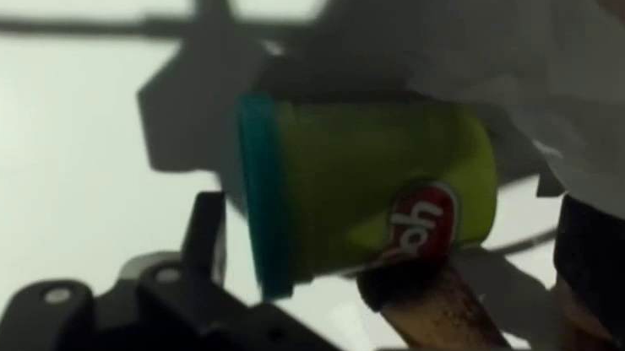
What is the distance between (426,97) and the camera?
0.560 ft

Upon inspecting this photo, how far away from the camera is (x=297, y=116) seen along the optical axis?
139mm

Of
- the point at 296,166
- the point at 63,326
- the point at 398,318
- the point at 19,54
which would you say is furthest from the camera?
the point at 398,318

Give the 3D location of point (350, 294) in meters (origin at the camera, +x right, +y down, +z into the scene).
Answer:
(0.014, 0.043, 0.230)

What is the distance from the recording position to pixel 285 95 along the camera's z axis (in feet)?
0.55

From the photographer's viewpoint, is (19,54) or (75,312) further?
(19,54)

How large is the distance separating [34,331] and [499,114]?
130 mm

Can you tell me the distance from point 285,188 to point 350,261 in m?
0.02

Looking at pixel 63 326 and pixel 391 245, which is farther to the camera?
pixel 391 245

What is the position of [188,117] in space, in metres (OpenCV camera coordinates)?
(-0.035, -0.016, 0.173)

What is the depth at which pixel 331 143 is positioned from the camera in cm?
13.6

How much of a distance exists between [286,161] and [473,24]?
2.47 inches

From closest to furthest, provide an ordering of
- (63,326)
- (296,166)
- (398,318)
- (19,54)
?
(63,326) < (296,166) < (19,54) < (398,318)

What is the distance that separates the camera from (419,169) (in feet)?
0.46

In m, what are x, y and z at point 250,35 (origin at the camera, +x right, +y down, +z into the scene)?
(-0.016, -0.036, 0.158)

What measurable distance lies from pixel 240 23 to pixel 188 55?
17 mm

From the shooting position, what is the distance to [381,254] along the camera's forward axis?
0.14 meters

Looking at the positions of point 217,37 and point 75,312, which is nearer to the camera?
point 75,312

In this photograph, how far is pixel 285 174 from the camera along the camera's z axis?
0.13 meters

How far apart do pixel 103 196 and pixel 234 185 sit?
0.04m

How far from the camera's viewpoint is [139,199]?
7.56 inches

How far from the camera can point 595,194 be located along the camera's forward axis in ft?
0.47
